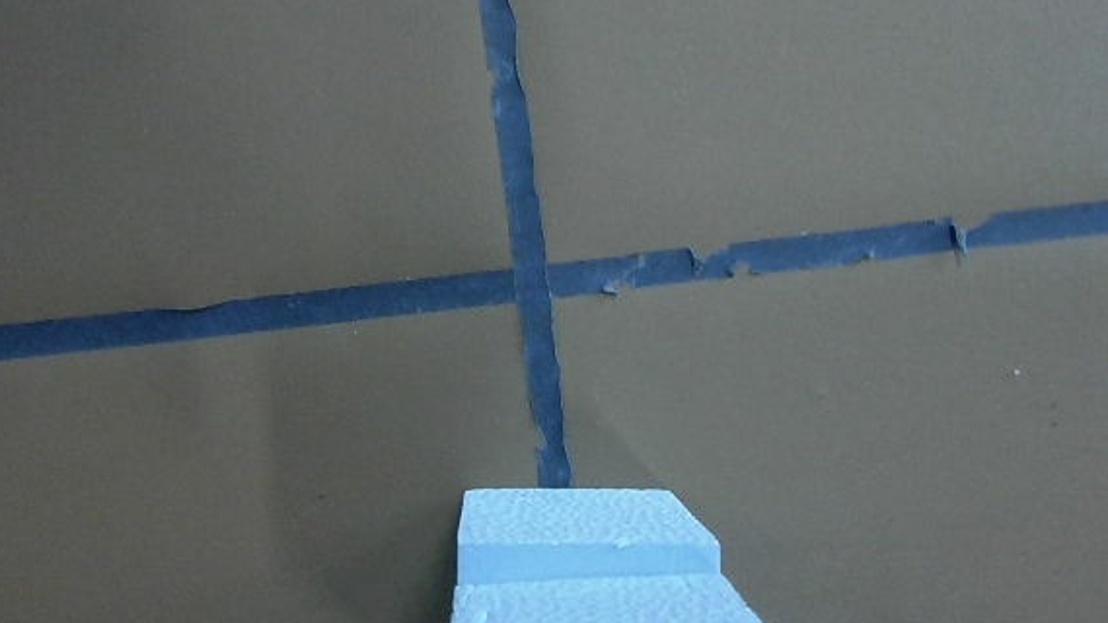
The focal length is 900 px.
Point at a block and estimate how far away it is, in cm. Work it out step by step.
Pixel: (680, 546)
Edges: (458, 536), (713, 536)
Size in pixels = 713 - 458 = 255 px
True size ≈ 6.4 cm
Depth = focal length * true size / size in pixels = 900 * 6.4 / 255 = 22.6 cm
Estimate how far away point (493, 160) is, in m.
0.264
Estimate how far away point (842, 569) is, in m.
0.270
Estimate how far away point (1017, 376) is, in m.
0.276
